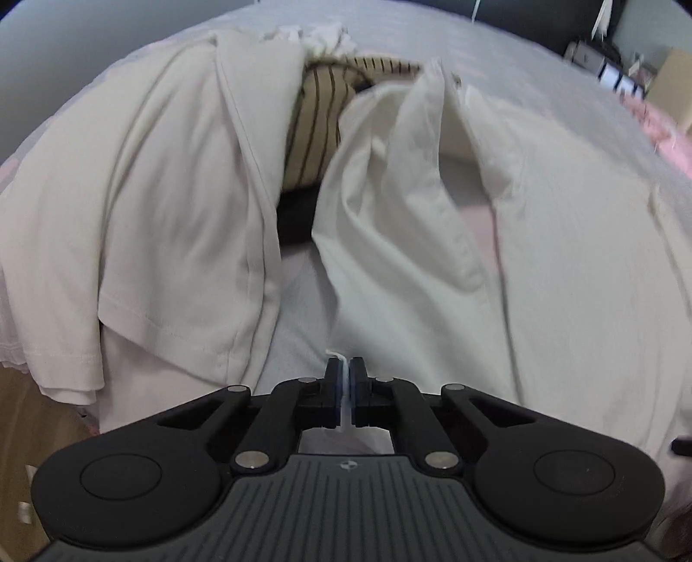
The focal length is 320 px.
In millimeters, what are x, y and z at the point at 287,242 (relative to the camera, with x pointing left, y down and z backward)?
(40, -30, -212)

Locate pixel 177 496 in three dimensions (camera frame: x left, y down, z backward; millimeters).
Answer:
(32, 39, -45)

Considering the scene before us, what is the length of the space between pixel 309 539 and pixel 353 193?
18.5 centimetres

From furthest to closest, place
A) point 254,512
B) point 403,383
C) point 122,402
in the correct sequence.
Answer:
point 122,402 → point 403,383 → point 254,512

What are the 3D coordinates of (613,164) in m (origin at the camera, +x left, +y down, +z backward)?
(-0.504, -0.233, -0.426)

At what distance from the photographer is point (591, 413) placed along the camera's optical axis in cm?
17.1

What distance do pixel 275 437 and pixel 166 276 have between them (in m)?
0.128

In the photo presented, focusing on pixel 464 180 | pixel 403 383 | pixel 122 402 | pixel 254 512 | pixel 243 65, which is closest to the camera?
pixel 254 512

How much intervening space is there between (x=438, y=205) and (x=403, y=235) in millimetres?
31

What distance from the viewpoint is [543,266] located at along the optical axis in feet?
0.774

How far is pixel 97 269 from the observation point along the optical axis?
14.6cm

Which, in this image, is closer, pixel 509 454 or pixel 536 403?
pixel 509 454

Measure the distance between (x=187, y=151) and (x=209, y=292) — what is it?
0.268ft

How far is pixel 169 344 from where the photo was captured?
0.158 meters

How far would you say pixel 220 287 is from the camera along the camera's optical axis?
16.7cm

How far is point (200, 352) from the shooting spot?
0.533 feet

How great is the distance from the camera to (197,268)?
6.40 inches

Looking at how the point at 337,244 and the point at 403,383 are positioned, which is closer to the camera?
the point at 403,383

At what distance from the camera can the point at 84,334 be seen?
139 millimetres

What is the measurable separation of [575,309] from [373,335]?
0.177 metres

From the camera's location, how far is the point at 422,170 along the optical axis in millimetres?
194

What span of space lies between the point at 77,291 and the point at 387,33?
78.7 cm
